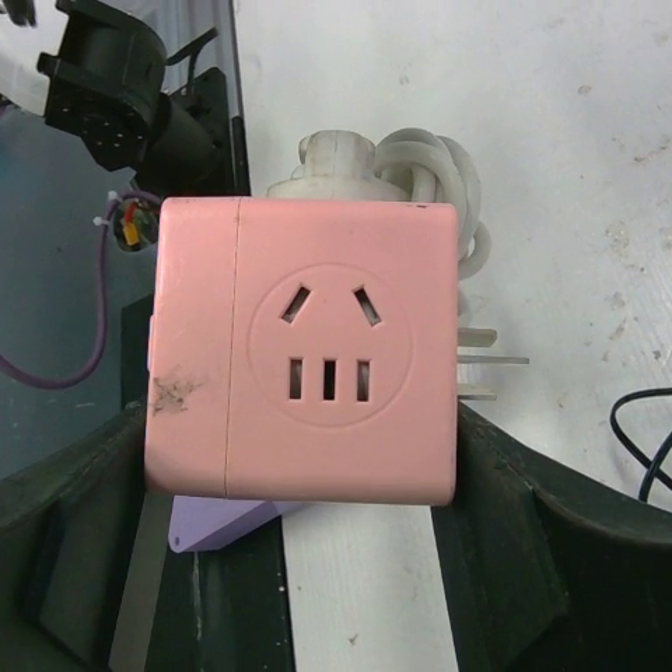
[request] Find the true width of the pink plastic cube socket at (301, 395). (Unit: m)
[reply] 0.057 meters
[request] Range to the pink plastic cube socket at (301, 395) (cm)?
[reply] 11.2 centimeters
